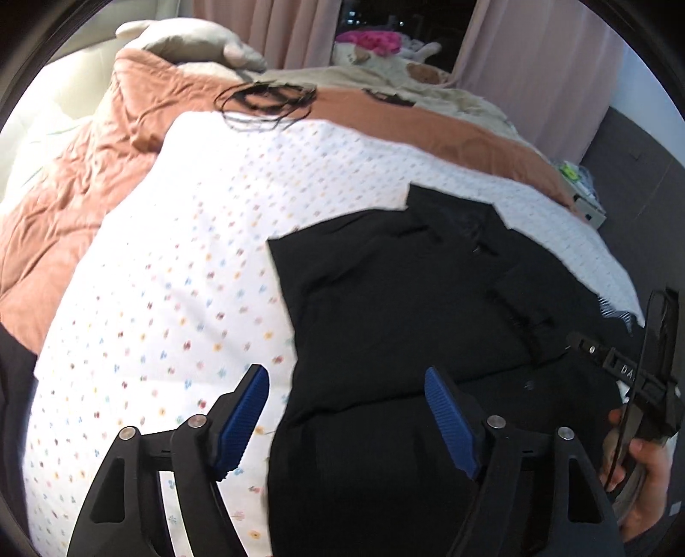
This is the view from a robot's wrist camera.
How far off is the surface at (145, 279) from whoever took this picture?
21.5 centimeters
What's the depth to the surface at (154, 437)?
6.2 centimeters
Give me the range from the camera to the surface at (369, 499).
13.6 centimeters
